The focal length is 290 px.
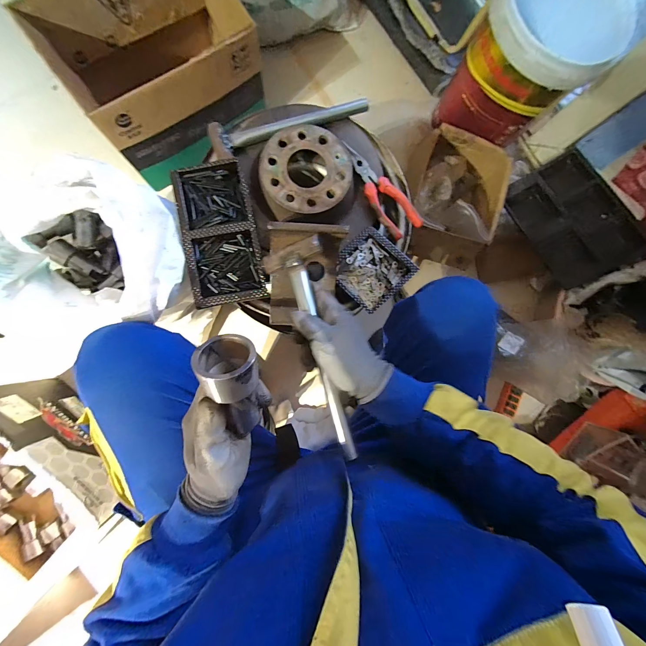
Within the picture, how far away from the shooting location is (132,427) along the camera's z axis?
1.264ft

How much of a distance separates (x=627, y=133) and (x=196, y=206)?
106.1 centimetres

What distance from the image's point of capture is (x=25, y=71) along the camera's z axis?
0.799 meters

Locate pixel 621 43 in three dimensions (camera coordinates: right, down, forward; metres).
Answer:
(0.626, -0.586, 0.602)

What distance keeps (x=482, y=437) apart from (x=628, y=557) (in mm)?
115

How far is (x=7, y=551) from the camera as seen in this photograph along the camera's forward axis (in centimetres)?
67.4

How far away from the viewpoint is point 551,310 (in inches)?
33.49

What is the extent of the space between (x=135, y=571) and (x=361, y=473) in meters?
0.226

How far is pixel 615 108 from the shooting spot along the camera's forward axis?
0.699 meters

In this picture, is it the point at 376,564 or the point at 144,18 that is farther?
the point at 144,18

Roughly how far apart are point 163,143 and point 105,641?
82.2 centimetres

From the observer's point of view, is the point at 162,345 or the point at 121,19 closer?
the point at 162,345

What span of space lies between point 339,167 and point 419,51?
0.694 m

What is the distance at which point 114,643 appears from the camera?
0.232 m

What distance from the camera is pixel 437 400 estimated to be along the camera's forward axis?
305mm

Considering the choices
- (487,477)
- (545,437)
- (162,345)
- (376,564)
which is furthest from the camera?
(545,437)

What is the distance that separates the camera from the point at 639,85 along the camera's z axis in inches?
25.32

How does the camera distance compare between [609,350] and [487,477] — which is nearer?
[487,477]

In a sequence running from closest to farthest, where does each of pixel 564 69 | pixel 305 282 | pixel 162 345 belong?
pixel 305 282
pixel 162 345
pixel 564 69

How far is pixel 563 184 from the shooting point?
0.798 meters

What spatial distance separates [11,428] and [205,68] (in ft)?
2.567

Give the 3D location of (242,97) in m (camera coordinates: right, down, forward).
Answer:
(-0.190, -0.533, 0.679)

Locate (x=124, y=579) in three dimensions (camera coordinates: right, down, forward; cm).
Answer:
(-18.0, 23.2, 26.0)
